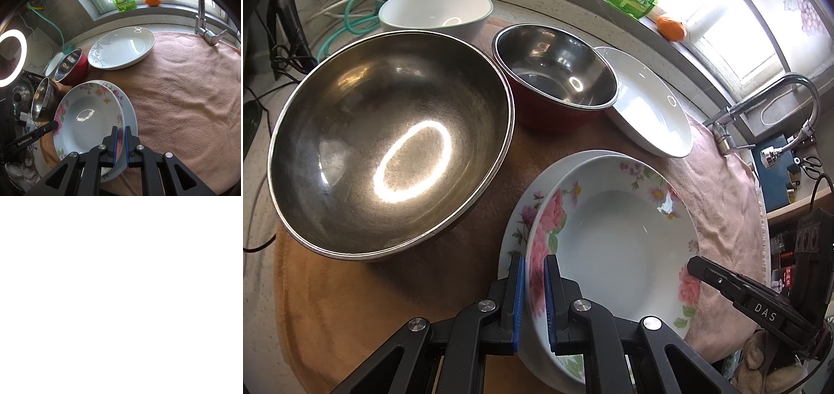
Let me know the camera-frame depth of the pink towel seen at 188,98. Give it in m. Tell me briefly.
The pink towel seen at 188,98 sits about 0.130 metres away.

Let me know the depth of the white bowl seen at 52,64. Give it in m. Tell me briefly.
The white bowl seen at 52,64 sits about 0.284 metres away.

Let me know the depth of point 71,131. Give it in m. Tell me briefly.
Point 71,131 sits about 0.182 metres away.

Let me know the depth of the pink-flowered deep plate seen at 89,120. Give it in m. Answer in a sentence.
The pink-flowered deep plate seen at 89,120 sits about 0.177 metres away.

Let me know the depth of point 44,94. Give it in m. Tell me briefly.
Point 44,94 sits about 0.239 metres away.

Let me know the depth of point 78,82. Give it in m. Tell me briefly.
Point 78,82 sits about 0.223 metres away.

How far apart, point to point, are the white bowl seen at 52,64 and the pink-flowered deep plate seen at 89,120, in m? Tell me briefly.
About 0.315 metres.

